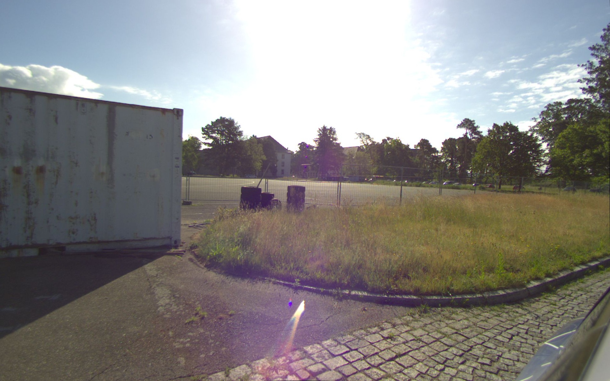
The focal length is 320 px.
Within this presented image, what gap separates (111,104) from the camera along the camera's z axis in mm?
5536

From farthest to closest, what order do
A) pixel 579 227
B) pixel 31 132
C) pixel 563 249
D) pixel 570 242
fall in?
pixel 579 227, pixel 570 242, pixel 563 249, pixel 31 132

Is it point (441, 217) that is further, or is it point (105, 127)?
point (441, 217)

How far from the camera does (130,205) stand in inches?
227

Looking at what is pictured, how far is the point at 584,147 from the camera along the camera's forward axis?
4307 cm

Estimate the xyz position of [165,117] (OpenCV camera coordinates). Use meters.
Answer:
(-2.59, -1.28, 6.01)

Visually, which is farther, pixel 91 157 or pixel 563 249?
pixel 563 249

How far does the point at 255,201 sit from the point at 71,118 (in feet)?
19.2

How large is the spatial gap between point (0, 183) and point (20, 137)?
0.73m

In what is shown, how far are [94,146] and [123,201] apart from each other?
1017mm

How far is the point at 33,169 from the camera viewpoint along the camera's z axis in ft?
16.5

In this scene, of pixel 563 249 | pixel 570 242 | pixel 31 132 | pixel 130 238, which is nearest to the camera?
pixel 31 132

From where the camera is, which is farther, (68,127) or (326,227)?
(326,227)

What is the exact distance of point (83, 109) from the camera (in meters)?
5.34

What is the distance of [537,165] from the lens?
48.3 meters

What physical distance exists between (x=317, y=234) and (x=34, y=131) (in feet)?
17.3

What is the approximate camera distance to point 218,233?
6.15 m

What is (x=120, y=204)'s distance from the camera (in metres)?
5.69

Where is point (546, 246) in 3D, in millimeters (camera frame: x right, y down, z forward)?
(5025, 1181, 6443)

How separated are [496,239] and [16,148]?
887 cm

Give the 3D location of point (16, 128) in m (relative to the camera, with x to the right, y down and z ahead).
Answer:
(-4.44, -0.88, 4.92)

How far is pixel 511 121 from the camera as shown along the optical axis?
5315 centimetres

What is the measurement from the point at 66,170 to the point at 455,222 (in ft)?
30.9
